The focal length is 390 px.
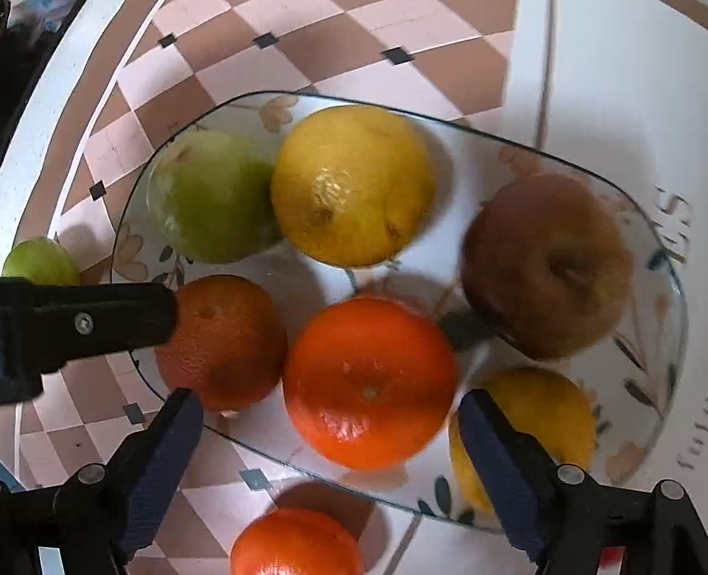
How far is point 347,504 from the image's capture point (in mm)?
174

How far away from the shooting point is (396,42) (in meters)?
0.191

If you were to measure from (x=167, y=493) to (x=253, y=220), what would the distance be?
0.333 feet

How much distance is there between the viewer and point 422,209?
0.133 metres

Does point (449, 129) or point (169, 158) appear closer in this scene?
point (169, 158)

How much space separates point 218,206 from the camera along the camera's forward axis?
13.4cm

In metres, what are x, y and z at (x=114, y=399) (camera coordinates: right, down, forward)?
(-0.145, 0.069, 0.200)

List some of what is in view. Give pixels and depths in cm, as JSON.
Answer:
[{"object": "bright orange", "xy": [370, 381], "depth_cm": 12.1}, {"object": "floral plate", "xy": [663, 303], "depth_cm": 13.6}, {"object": "small mandarin", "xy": [297, 567], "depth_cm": 13.2}, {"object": "brown apple", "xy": [547, 264], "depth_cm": 11.0}]

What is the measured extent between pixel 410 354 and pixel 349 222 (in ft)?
0.152

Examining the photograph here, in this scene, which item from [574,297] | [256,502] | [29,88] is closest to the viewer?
[574,297]

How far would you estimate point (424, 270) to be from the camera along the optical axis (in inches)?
6.74

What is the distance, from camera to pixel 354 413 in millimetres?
122

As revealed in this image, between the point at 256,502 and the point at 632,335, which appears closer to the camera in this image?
the point at 632,335

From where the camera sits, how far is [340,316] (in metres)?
0.133

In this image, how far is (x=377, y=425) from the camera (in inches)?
4.80

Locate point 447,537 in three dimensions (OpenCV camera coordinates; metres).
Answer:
(0.049, 0.126, 0.165)

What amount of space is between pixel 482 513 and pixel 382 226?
0.124 metres

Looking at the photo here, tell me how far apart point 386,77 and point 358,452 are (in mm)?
182
